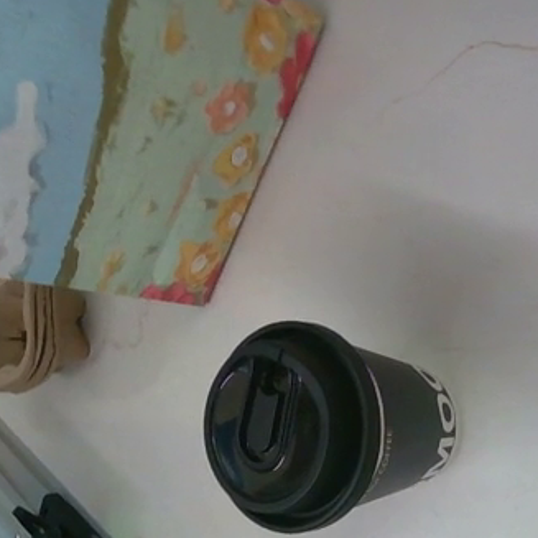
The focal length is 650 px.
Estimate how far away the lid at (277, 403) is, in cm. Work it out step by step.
Real span ≈ 7.6 cm
Edges: (258, 334), (310, 514)
Span in the image = √((310 - 258)² + (514 - 334)²) = 187 px
Depth = focal length × real span / span in the image = 650 × 7.6 / 187 = 26.4 cm
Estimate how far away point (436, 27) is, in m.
0.368
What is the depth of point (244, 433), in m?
0.269
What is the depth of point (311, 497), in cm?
24.8
